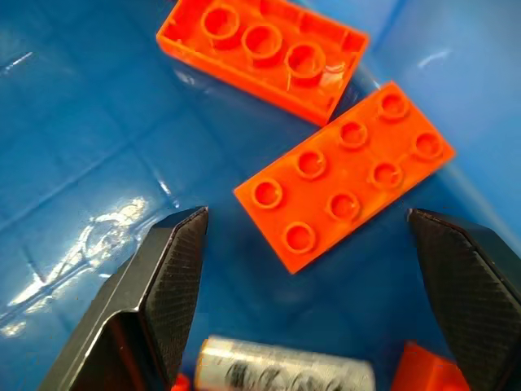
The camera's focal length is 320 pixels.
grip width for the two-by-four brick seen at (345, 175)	2.9 cm
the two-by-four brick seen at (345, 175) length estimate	6.0 cm
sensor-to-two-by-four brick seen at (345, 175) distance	9.4 cm
